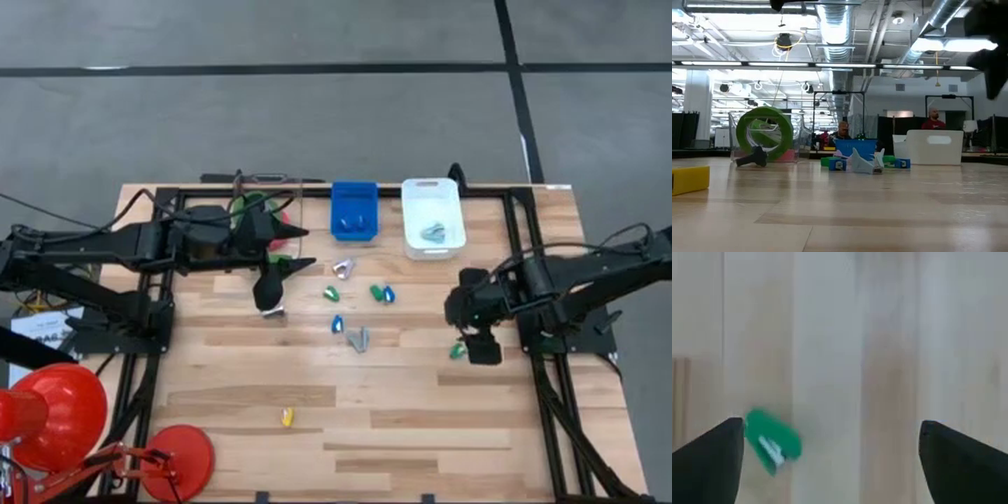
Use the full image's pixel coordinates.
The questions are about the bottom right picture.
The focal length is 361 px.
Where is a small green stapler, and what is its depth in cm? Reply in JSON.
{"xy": [774, 441], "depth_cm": 21.2}
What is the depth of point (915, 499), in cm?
23.0
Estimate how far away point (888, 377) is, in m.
0.227
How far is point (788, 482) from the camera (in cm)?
22.9
